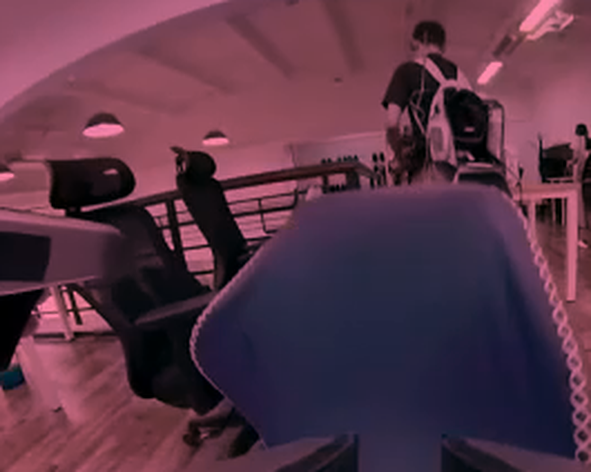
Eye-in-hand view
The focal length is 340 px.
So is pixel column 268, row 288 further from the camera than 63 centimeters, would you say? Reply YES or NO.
NO
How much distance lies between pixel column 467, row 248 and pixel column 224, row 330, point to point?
30.1 centimeters
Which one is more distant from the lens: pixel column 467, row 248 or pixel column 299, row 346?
pixel column 299, row 346
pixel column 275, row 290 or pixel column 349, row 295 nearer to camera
pixel column 349, row 295
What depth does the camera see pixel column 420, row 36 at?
151.3 centimeters
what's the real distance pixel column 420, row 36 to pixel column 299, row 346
173.7 centimeters
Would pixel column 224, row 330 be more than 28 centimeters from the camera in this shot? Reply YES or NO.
YES
